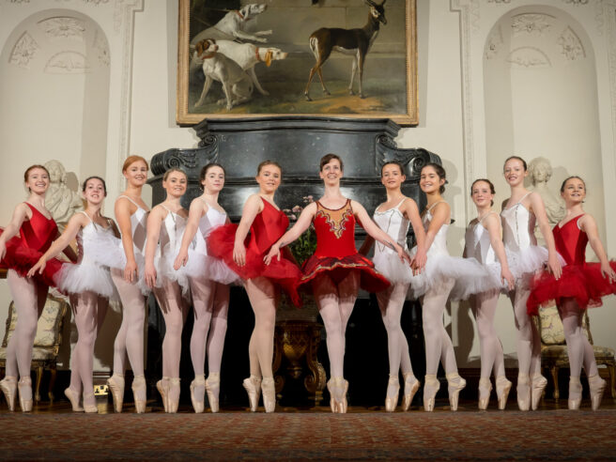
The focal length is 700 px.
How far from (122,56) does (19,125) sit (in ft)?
4.35

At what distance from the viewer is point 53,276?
4895mm

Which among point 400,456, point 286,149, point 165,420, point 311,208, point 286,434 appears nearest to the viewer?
point 400,456

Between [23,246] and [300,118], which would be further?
[300,118]

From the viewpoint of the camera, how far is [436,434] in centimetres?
303

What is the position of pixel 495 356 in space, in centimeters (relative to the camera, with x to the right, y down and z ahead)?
(130, 87, 488)

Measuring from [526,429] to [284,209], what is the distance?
3.59 meters

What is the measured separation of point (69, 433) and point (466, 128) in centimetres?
540

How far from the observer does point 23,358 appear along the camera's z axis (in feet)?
15.9

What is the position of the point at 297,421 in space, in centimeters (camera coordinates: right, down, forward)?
(-6, 100, 370)

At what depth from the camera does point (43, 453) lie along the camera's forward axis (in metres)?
2.47

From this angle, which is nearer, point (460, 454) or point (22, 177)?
point (460, 454)

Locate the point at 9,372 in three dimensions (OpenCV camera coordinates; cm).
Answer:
(-209, 99, 491)

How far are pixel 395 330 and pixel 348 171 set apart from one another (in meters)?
2.30

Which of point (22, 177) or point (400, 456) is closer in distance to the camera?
point (400, 456)

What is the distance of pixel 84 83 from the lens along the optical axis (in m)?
7.62

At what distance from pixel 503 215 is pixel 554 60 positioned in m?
3.30

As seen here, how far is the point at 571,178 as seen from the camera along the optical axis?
16.7ft

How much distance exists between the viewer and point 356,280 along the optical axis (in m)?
4.62

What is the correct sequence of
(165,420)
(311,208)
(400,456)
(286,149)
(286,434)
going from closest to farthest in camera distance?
(400,456)
(286,434)
(165,420)
(311,208)
(286,149)

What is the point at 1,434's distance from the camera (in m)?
3.06

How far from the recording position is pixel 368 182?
21.2 ft

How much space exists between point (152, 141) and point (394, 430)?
495 cm
